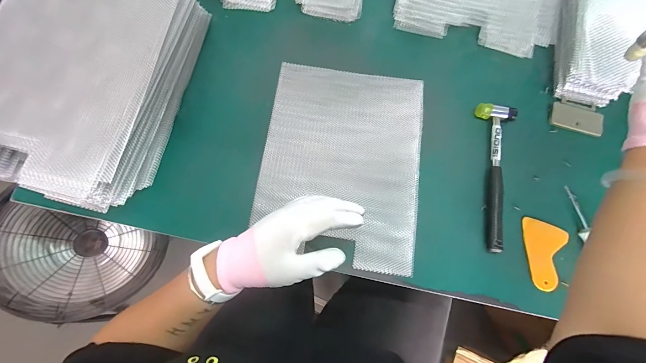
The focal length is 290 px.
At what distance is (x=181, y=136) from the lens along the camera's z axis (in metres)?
0.473

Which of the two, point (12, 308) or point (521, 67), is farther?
point (12, 308)

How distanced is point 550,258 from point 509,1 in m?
0.442

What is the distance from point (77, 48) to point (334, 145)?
38.2 cm

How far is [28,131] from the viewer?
37.0 centimetres

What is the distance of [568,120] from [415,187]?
0.300m

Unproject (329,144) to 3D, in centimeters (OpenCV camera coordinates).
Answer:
(1.0, -6.1, 47.5)

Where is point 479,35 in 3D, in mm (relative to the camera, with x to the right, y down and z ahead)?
(285, -266, 523)

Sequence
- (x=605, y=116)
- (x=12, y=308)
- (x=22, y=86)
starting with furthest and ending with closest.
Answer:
(x=12, y=308), (x=605, y=116), (x=22, y=86)

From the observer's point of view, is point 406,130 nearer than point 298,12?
Yes

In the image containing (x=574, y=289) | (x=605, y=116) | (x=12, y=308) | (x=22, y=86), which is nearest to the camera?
(x=574, y=289)

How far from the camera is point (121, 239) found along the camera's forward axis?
89.7 centimetres

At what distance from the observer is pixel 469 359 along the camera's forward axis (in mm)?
725

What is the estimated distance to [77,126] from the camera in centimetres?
36.7

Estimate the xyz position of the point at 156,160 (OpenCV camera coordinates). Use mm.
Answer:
(-259, -33, 450)

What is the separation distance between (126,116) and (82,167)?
0.266 feet

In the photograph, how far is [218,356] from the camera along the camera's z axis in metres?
0.282

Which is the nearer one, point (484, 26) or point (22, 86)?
point (22, 86)

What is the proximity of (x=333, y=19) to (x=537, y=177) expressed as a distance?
1.458ft

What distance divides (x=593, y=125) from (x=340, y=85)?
17.06 inches

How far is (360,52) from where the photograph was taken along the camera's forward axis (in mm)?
531

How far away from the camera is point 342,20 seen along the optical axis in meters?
0.529

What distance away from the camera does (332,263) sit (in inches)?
11.80
